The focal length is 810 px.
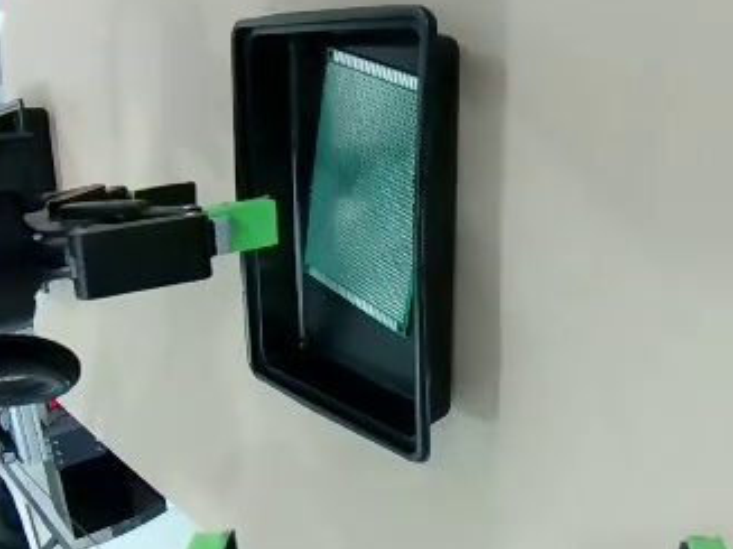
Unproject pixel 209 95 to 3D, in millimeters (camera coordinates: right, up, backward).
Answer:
(-97, 110, -476)

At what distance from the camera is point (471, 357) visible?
0.345 metres

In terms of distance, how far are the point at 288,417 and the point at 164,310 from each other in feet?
0.537

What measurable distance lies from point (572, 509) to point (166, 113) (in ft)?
1.211

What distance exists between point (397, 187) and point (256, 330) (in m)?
0.123

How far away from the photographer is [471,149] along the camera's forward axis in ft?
1.051

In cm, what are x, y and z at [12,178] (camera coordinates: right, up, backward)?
(-15.8, 4.4, -33.3)

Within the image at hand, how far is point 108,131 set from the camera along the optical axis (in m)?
0.614

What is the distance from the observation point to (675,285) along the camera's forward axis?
0.259 m

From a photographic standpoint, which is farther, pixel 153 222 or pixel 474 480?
pixel 474 480

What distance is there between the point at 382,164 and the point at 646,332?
0.479 feet

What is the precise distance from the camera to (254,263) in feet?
1.366

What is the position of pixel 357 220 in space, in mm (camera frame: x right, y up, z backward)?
(-4, 26, -382)

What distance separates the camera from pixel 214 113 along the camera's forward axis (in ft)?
1.559

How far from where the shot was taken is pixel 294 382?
1.344 ft

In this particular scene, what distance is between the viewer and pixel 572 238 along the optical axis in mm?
290

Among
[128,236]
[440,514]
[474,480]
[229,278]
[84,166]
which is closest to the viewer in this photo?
[128,236]

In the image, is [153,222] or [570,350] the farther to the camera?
[153,222]

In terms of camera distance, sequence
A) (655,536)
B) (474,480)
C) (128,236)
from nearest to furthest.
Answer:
1. (655,536)
2. (128,236)
3. (474,480)

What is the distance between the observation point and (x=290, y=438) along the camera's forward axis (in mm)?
485

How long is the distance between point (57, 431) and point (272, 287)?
170.8 cm

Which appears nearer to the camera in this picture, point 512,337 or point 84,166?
point 512,337

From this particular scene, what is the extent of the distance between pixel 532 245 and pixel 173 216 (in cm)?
14.9
